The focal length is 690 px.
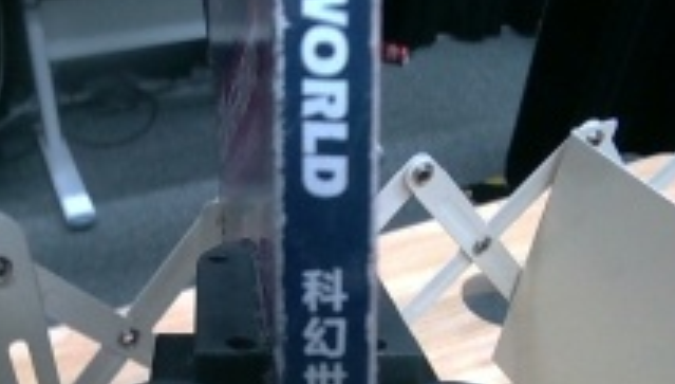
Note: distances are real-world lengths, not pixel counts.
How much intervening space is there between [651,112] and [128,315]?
1323 millimetres

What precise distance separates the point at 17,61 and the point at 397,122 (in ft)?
3.393

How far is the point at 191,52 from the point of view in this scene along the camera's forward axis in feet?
6.755

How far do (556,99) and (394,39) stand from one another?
0.997 metres

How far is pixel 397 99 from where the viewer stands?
209.9 cm

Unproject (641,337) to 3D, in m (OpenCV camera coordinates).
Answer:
(0.111, 0.055, 0.275)

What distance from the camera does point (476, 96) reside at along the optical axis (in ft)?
7.083

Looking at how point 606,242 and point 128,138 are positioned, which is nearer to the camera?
point 606,242

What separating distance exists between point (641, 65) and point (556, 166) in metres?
1.138

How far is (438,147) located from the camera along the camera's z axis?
1.892 metres

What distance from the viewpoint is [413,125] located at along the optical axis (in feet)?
6.503

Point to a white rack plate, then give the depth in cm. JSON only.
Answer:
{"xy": [632, 309], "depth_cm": 27.7}

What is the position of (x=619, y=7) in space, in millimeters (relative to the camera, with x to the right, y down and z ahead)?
(470, -309, 1316)

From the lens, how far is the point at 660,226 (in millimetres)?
259

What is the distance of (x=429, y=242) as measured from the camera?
0.475 metres

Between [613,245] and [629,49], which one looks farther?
[629,49]

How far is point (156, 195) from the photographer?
1.603 metres

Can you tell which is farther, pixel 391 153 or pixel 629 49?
pixel 391 153
